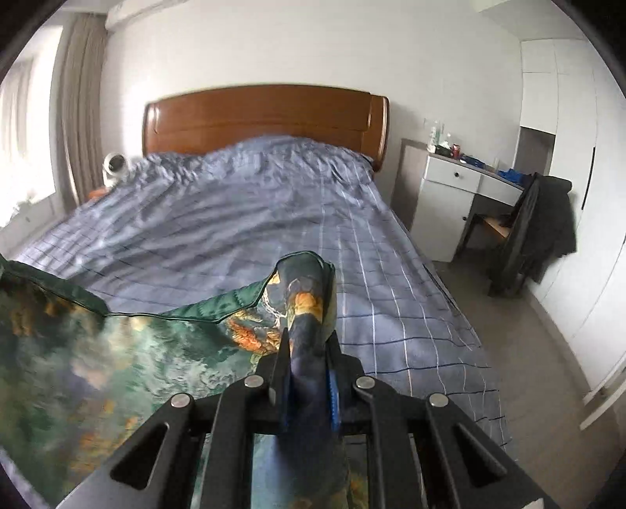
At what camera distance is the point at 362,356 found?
327 millimetres

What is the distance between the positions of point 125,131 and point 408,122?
2421 millimetres

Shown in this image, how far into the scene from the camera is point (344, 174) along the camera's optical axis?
3.659ft

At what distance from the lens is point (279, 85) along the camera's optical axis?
1277 millimetres

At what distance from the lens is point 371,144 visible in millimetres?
1448

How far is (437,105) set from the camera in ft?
4.379

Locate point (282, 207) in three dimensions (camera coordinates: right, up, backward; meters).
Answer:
(-0.087, 0.220, -0.834)

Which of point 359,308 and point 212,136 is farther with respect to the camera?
point 212,136

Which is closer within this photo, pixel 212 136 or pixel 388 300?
pixel 388 300

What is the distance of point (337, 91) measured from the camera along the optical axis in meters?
1.288

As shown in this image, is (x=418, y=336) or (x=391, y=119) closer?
(x=418, y=336)

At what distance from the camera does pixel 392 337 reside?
346mm

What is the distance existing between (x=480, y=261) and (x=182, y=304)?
2.279m

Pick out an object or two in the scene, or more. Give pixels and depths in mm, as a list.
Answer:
- wooden headboard (266,118): 1379 mm
- white desk (454,188): 1250 mm

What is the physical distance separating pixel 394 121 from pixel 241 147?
1112 millimetres

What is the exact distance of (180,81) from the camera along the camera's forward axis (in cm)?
126.0

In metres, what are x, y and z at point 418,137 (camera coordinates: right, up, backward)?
(0.849, 1.008, -1.506)

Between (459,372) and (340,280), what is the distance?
28.8 centimetres
